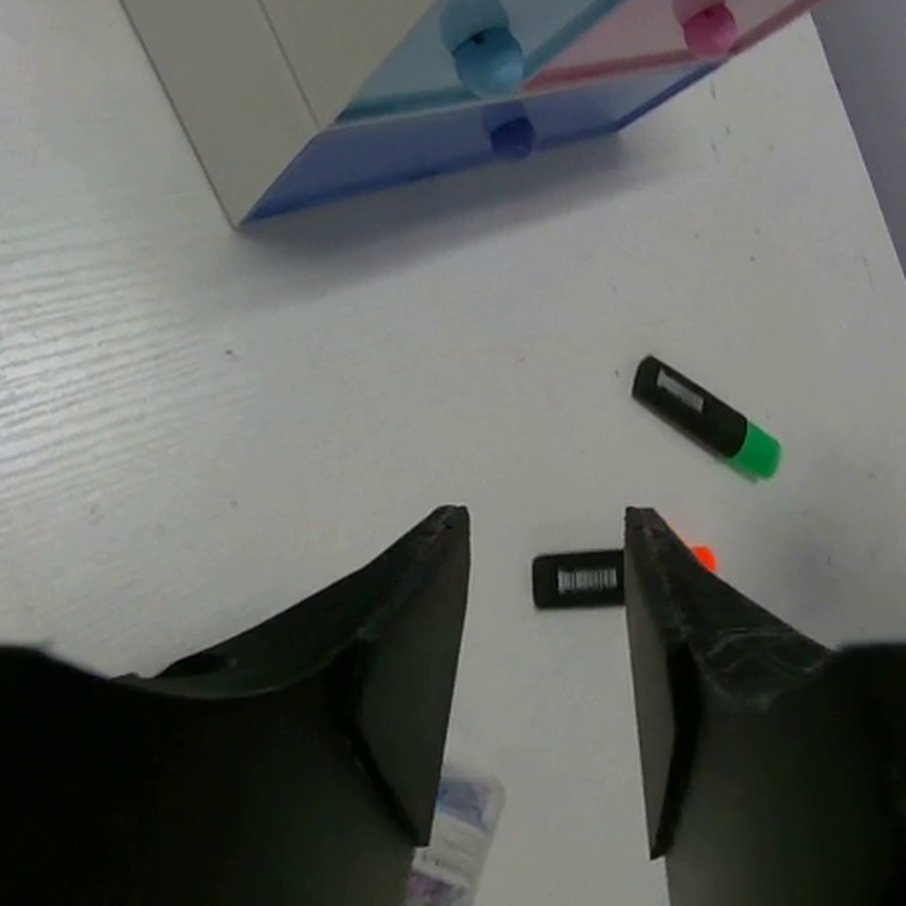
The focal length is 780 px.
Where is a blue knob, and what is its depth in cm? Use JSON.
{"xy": [487, 60], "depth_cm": 20.8}
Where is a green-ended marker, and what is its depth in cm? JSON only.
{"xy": [694, 410], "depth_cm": 41.2}
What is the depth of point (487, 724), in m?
0.320
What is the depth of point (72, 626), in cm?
23.4
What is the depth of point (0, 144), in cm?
24.2
